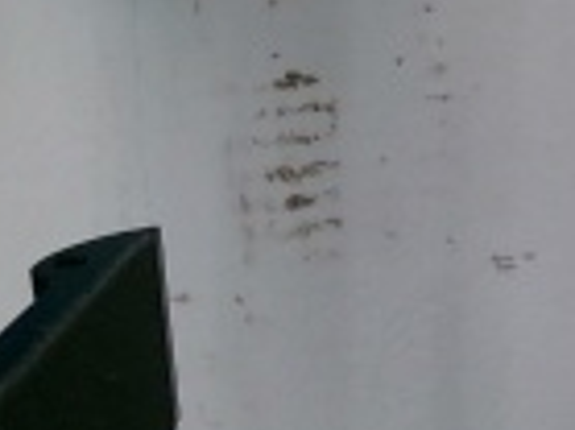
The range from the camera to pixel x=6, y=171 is 379 millimetres.
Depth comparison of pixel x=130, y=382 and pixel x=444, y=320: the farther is pixel x=444, y=320.
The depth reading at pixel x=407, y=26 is 332 millimetres.
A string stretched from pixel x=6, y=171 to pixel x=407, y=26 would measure 169 millimetres.
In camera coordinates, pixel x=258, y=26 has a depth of 348 millimetres.
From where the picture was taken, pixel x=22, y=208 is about 378 millimetres away.
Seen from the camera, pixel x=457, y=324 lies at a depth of 331 millimetres.
